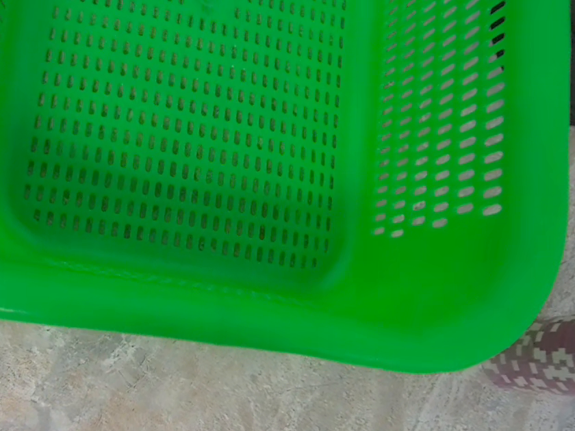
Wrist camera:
Question: What is the true 3D distance from point x=405, y=246 to the green basket located at x=256, y=315?
Answer: Roughly 120 millimetres.

Question: Of the green basket located at x=256, y=315 and point x=536, y=293, which one is farther from the camera?
Answer: Point x=536, y=293.

Question: Which is closest to the camera between point x=358, y=336 and point x=499, y=33?
Answer: Point x=358, y=336.

Question: how far apart point x=499, y=33 and point x=536, y=293
Answer: Roughly 109 millimetres.

Question: What's the depth of point x=405, y=246 in this frame?
Answer: Roughly 252 millimetres.

Question: What depth does the camera see point x=475, y=266 at?
Answer: Roughly 214 millimetres.

Question: Does point x=520, y=120 or point x=133, y=31 sit farther from the camera?
Answer: Point x=133, y=31.

